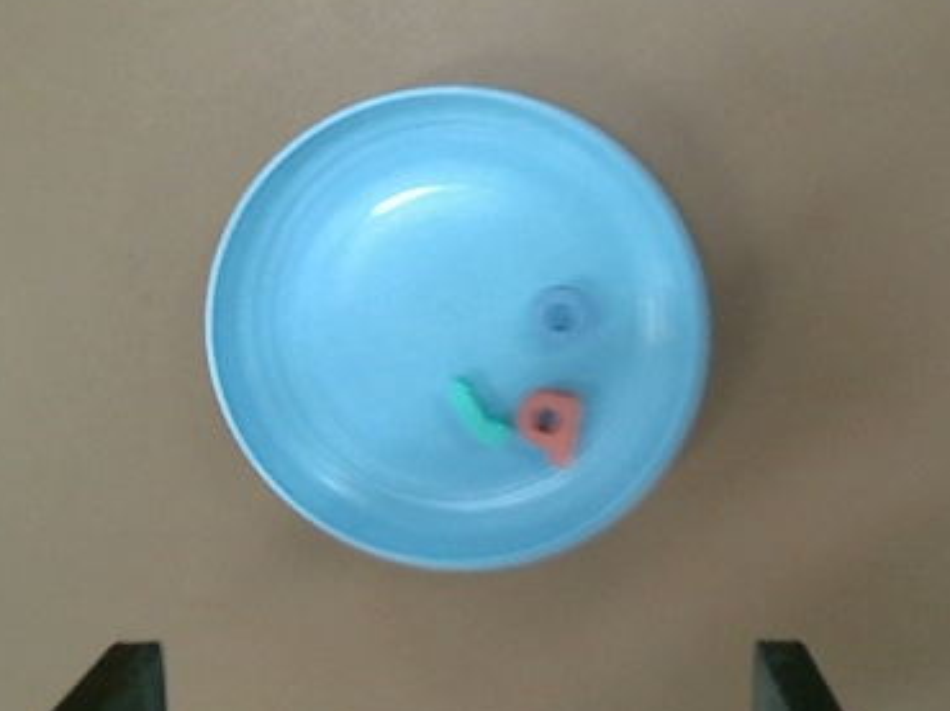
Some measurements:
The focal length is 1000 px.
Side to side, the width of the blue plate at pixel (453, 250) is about 8 inches.
